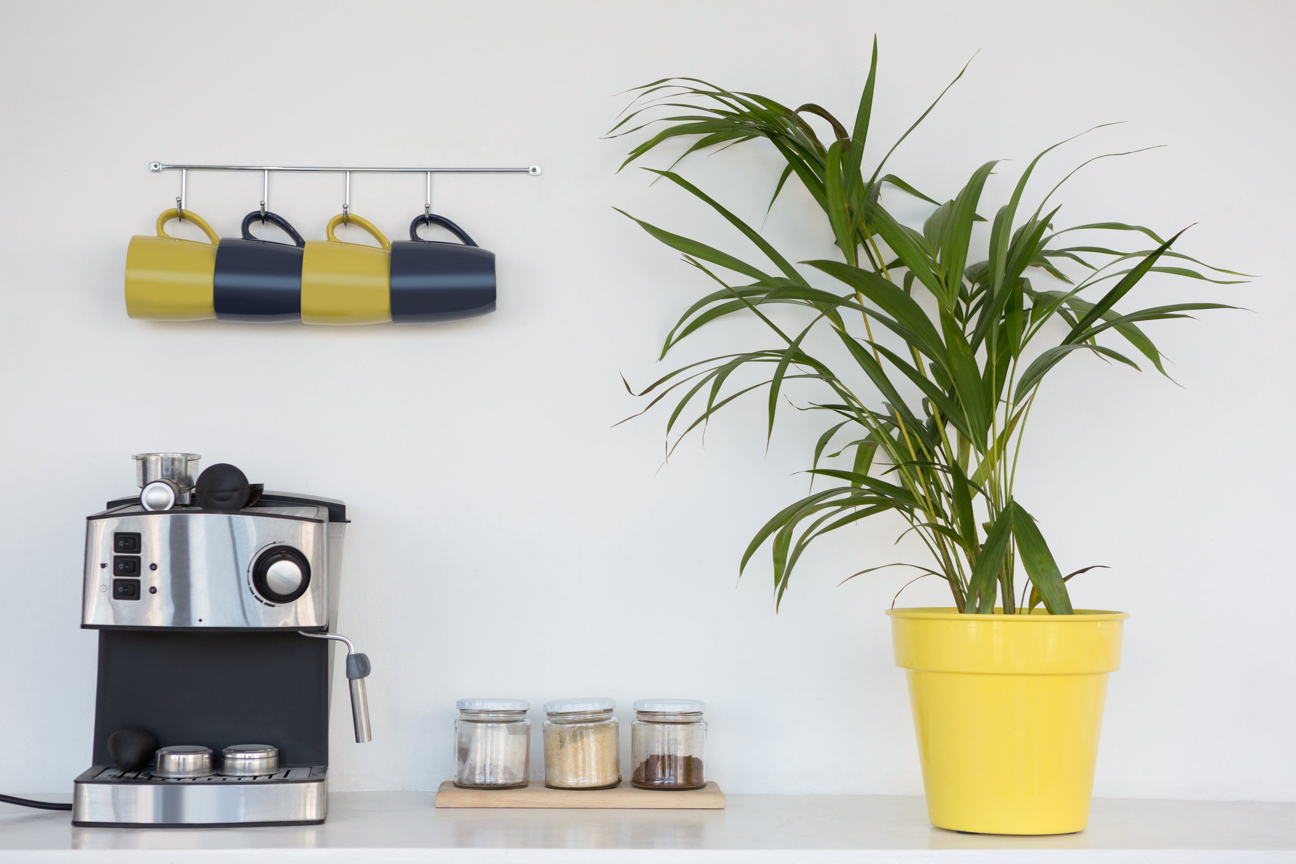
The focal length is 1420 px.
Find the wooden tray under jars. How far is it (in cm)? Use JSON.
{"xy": [582, 798], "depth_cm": 130.3}
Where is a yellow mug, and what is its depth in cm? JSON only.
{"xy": [346, 279], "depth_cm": 138.1}
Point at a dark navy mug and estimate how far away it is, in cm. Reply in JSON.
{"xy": [439, 276], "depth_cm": 138.5}
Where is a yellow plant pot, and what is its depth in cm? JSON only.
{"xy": [1008, 713], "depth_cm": 119.2}
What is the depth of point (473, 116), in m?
1.471
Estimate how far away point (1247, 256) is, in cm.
147.1
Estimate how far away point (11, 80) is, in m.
1.450
